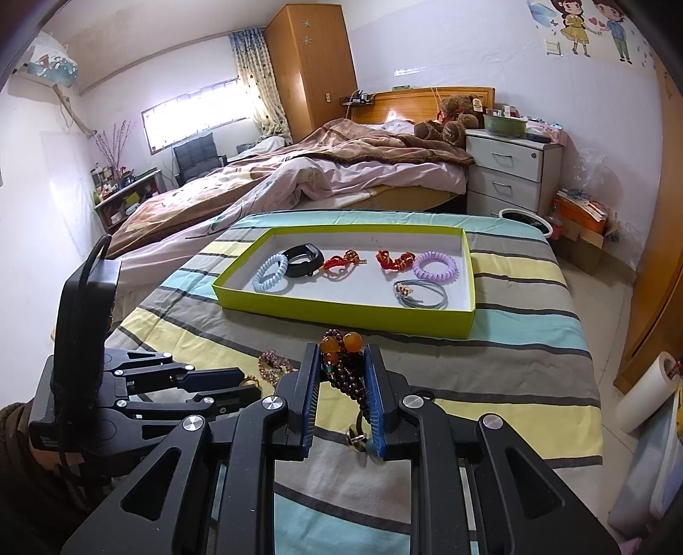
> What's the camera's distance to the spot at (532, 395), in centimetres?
Roughly 14.7 centimetres from the viewpoint.
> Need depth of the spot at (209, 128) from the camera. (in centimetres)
Maybe 223.1 centimetres.
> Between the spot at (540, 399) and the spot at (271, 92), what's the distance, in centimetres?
Best guess: 313.9 centimetres.
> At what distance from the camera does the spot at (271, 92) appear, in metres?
Somewhere near 2.210 metres.
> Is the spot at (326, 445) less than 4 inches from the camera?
No
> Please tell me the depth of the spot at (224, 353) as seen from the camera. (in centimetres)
I'd say 24.1 centimetres.
